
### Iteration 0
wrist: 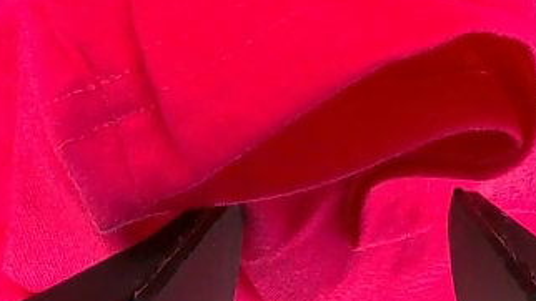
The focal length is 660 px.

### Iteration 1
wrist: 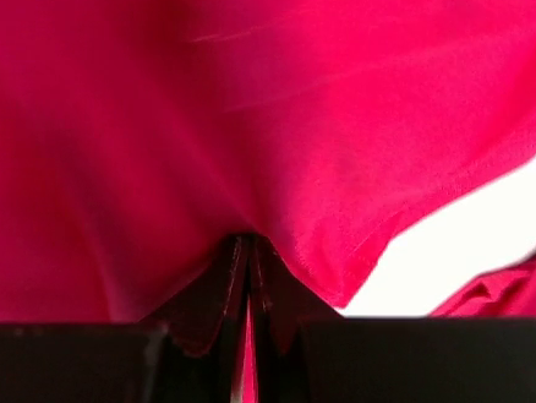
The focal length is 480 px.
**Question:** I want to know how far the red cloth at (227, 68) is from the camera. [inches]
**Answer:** 5.3 inches, roughly.

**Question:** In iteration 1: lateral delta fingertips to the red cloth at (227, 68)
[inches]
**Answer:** About 0.2 inches left.

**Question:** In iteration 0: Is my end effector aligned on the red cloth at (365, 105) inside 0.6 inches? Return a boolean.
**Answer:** false

